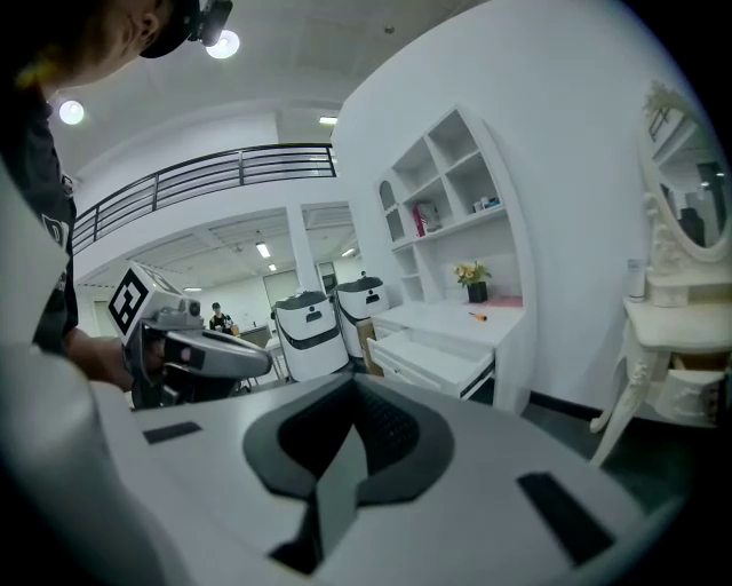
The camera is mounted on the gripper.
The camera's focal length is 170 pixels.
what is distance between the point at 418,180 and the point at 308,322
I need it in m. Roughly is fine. 1.6
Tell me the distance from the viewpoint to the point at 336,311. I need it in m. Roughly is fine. 2.1
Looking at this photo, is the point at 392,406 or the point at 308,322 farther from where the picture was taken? point at 308,322
